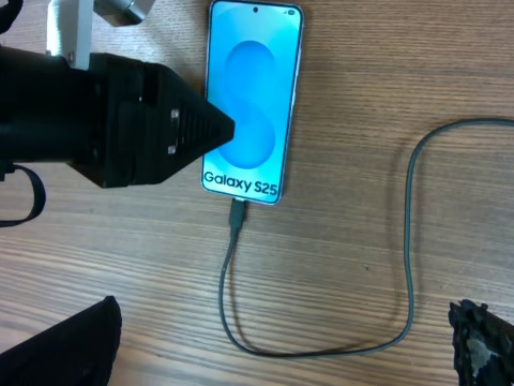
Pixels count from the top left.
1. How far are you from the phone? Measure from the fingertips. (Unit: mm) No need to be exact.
215
